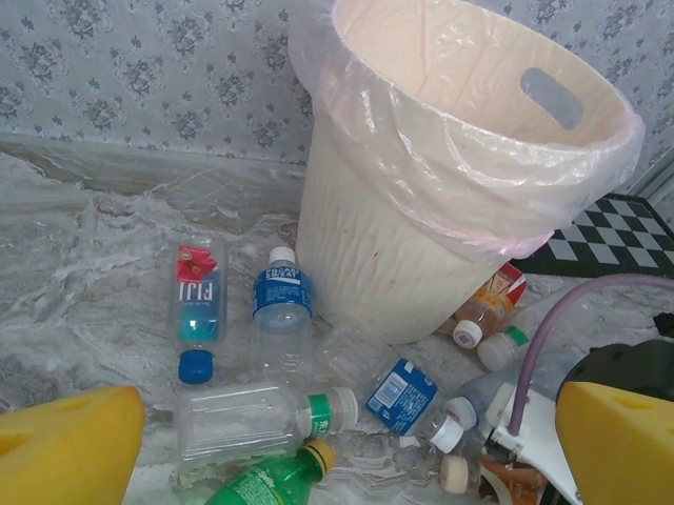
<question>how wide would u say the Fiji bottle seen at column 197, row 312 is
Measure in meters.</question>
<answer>Probably around 0.052 m.</answer>
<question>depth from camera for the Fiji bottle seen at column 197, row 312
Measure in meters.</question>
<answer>0.396 m from the camera.</answer>
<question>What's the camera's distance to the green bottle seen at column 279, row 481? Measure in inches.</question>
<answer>Somewhere near 12.6 in.</answer>
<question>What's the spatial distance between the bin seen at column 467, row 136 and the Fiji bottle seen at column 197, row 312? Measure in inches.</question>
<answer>Roughly 11.4 in.</answer>
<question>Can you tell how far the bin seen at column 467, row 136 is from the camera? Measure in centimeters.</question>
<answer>About 25.0 cm.</answer>
